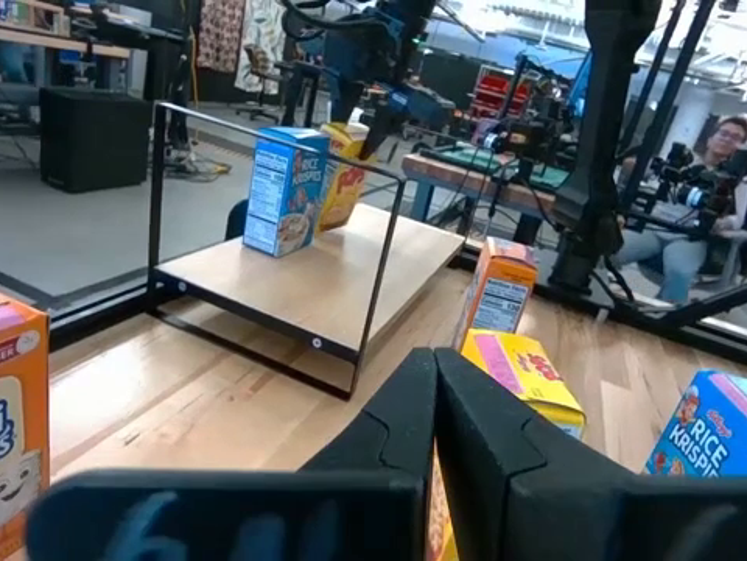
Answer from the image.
(1) Let me know the length of the blue cereal box seen at <287, 178>. (in mm)
Solution: I make the blue cereal box seen at <287, 178> about 126 mm.
(2) Could you figure out which of the yellow box seen at <505, 352> and the blue cereal box seen at <287, 178> is farther away?
Solution: The blue cereal box, it's more distant.
(3) What's the z-distance of the orange box seen at <505, 275> from the camera, in mm?
Solution: Roughly 421 mm from the viewpoint.
